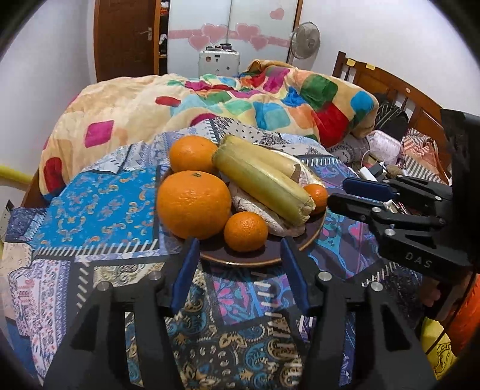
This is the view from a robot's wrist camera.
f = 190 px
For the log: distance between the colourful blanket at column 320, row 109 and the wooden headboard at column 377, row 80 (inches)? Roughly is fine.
37 inches
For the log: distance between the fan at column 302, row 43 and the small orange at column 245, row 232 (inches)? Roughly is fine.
72 inches
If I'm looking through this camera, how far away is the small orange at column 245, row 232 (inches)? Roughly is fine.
6 inches
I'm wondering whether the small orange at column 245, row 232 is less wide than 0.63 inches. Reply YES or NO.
NO
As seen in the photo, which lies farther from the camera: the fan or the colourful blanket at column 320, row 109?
the fan
